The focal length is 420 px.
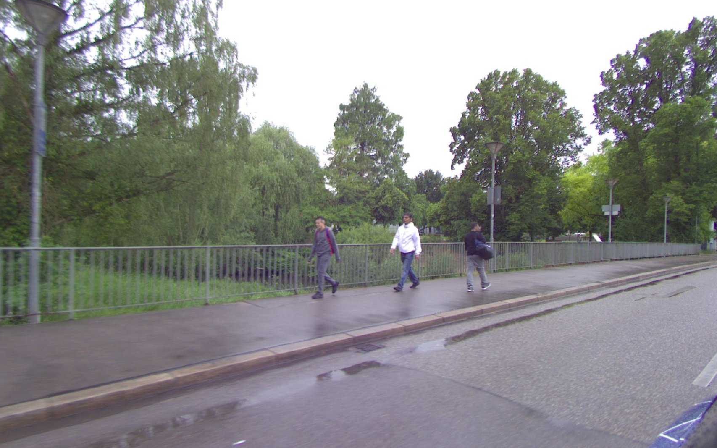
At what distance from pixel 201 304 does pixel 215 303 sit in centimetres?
74

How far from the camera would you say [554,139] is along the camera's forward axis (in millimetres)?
45229

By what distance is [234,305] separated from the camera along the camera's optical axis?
916 inches

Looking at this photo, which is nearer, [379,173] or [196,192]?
[196,192]

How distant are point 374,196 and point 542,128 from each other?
2704 centimetres

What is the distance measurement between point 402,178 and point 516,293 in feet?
235

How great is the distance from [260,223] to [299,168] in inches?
503

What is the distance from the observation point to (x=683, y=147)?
127 ft

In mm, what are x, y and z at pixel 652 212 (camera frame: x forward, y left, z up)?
(39704, -26927, 978)

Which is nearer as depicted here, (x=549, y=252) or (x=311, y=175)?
(x=549, y=252)

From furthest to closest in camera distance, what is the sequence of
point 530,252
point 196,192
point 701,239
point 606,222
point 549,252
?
point 606,222
point 701,239
point 196,192
point 549,252
point 530,252

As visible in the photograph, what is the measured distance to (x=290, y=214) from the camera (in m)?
59.2

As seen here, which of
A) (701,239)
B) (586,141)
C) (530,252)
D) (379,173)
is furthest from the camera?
(379,173)

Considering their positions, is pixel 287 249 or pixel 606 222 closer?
pixel 287 249

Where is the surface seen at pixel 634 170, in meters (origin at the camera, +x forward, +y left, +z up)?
(45.36, -28.84, 5.43)

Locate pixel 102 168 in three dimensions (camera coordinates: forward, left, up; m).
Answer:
(18.46, 11.70, 2.43)

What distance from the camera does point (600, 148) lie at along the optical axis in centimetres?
6178

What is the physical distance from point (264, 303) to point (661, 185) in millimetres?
41639

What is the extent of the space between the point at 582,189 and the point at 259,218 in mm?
44714

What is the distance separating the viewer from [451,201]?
5390 cm

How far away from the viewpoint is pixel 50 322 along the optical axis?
1801 cm

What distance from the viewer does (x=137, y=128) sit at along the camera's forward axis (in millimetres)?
17176

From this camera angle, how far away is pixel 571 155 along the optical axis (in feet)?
151
